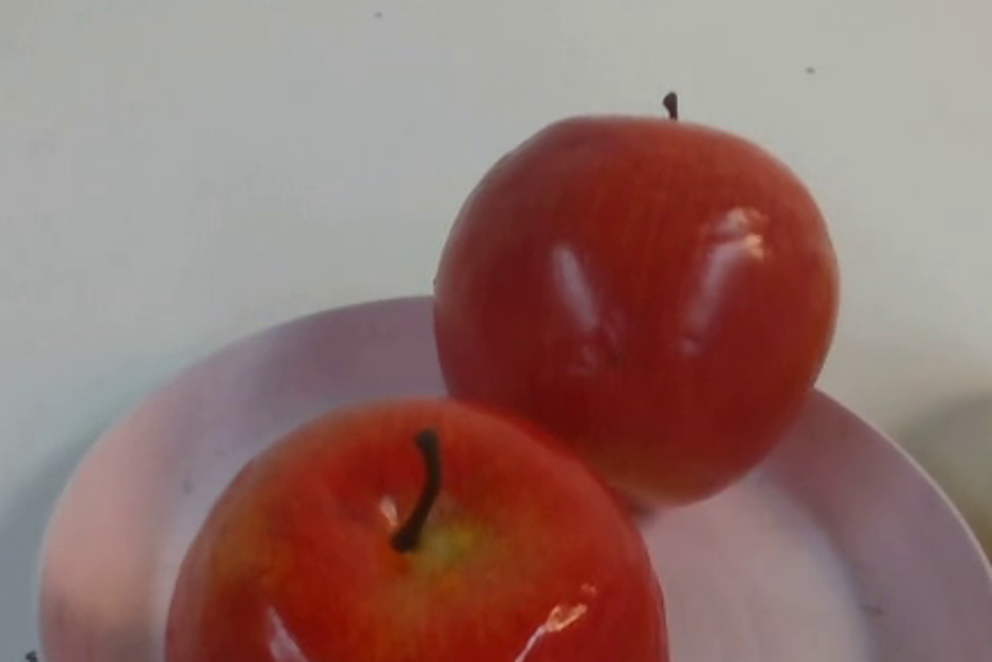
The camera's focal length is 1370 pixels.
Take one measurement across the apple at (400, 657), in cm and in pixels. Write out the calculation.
True size ≈ 7.7 cm
Edges: (165, 657), (667, 657)
Size in the image = 667 - 165 = 502 px
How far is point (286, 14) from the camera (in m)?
0.51
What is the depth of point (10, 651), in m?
0.28
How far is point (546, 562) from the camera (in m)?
0.20
